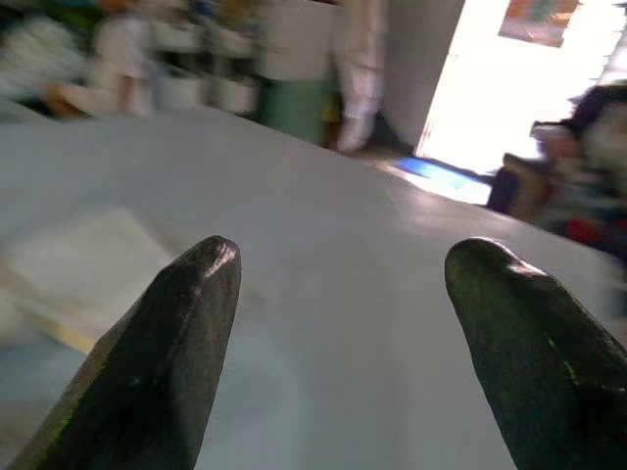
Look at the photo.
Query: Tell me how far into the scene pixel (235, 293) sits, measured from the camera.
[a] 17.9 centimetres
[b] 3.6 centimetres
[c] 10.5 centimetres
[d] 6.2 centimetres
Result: c
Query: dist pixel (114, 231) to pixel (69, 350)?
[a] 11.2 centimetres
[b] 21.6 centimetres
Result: a
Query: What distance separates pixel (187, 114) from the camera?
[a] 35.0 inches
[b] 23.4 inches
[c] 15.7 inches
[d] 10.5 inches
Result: a
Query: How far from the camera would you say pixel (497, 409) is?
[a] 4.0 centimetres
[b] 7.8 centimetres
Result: b
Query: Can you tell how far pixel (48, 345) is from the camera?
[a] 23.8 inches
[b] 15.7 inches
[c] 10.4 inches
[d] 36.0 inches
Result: c
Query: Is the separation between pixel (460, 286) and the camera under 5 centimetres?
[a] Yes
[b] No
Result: b
